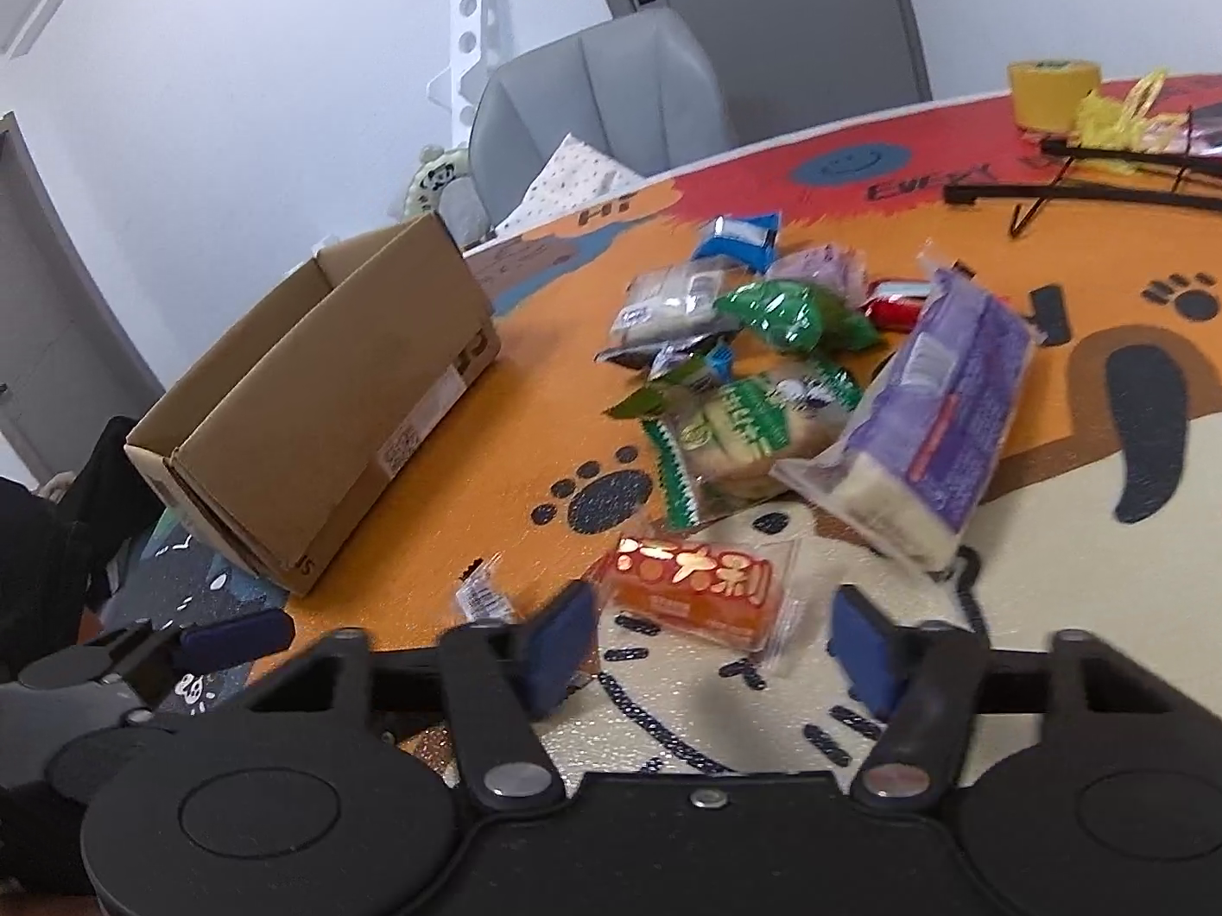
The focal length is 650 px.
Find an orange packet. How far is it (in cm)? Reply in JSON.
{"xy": [700, 597], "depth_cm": 18.5}
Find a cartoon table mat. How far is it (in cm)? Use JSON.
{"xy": [1123, 580], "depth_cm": 16.2}
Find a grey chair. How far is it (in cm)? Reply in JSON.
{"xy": [605, 97], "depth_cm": 103.3}
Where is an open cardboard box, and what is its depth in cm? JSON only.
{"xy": [346, 390], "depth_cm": 28.4}
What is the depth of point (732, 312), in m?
0.27
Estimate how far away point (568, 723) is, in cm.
18.8
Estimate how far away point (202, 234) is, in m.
1.88
